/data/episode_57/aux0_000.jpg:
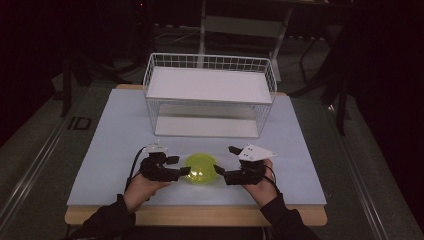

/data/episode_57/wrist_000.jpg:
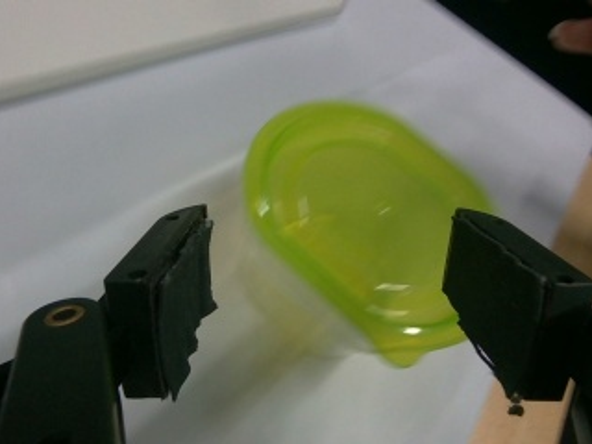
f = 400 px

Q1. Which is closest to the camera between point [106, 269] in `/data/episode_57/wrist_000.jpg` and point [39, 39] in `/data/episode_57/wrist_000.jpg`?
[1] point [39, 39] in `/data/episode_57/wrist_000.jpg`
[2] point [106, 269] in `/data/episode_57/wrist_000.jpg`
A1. 2

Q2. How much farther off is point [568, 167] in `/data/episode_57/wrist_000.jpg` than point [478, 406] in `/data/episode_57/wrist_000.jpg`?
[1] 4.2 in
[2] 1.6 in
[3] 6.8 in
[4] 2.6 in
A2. 3

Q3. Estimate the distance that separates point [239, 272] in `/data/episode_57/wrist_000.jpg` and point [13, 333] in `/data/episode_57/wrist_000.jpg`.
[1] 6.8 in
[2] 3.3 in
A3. 2

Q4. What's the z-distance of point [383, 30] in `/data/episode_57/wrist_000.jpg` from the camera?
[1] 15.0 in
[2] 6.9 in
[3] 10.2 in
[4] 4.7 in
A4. 1

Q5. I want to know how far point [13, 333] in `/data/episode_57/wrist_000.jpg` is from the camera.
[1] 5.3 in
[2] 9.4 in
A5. 1

